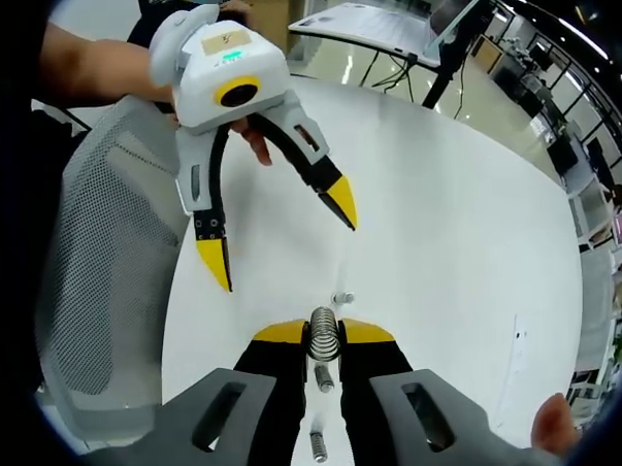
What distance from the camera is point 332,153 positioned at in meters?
0.319

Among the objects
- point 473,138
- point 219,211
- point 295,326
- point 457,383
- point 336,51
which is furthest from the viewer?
point 336,51

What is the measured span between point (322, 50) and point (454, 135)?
2541 mm

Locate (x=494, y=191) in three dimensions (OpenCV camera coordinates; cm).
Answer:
(38.4, -8.5, 33.4)

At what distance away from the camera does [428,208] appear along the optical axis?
0.988ft

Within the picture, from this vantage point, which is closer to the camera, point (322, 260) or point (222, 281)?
point (222, 281)

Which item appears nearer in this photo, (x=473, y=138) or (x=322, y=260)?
(x=322, y=260)

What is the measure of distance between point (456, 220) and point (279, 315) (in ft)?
0.992

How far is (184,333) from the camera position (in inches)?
8.56

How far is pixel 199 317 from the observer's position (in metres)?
0.227

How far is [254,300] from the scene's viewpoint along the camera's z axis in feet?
0.789

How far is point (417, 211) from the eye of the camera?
0.976 feet

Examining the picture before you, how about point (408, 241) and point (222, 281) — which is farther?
point (408, 241)

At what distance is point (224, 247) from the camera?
15.6 centimetres

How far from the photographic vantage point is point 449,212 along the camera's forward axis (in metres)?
0.303

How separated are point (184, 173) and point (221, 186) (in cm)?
15.8

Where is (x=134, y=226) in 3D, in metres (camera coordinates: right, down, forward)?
(-0.226, -0.007, 0.214)

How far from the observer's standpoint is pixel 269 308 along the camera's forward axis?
23.9 centimetres

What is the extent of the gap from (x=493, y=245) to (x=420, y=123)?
11.11 inches

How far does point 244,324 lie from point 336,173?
191 millimetres

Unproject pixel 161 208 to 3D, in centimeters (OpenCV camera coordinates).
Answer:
(-21.4, -3.3, 25.9)

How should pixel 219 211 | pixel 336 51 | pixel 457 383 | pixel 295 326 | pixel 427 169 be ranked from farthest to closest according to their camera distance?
pixel 336 51 → pixel 427 169 → pixel 457 383 → pixel 219 211 → pixel 295 326

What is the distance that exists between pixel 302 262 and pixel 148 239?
0.704 feet
